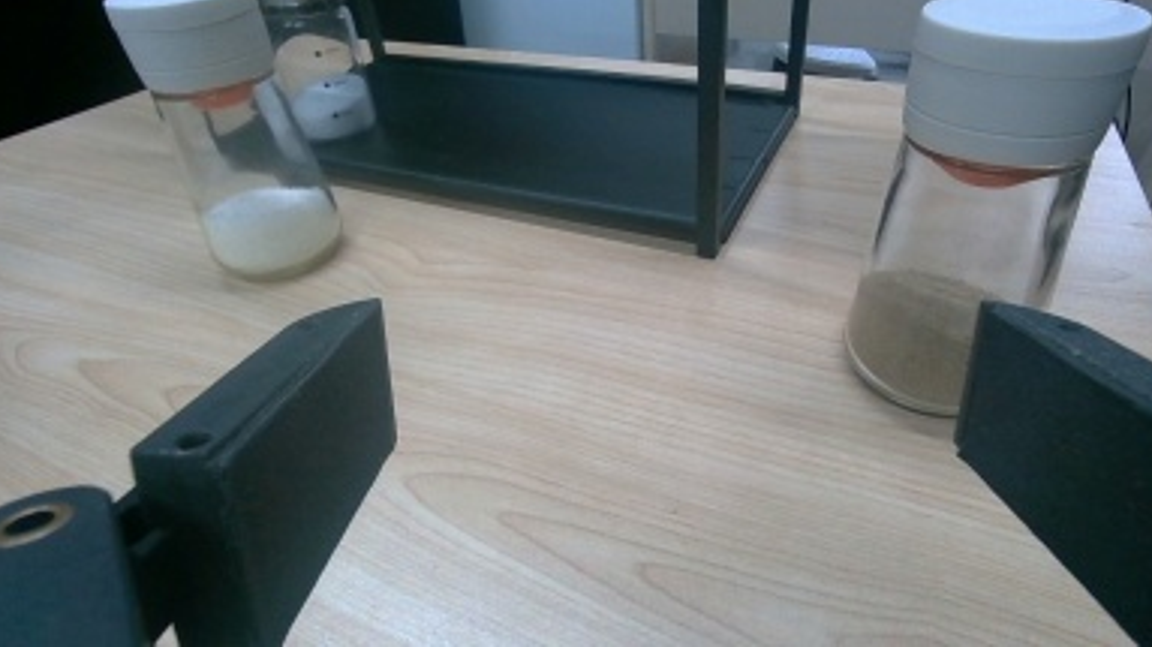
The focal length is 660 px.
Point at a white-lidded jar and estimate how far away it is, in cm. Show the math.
Position in the image: (187, 22)
Endpoints: (175, 147), (285, 99)
Size in pixels = √((285 - 175)² + (147 - 99)²) = 120 px
Physical size ≈ 5.4 cm
Distance from the camera = focal length × physical size / size in pixels = 660 × 5.4 / 120 = 29.7 cm
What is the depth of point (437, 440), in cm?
25.9
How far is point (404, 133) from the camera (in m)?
0.486
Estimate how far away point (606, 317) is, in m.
0.318
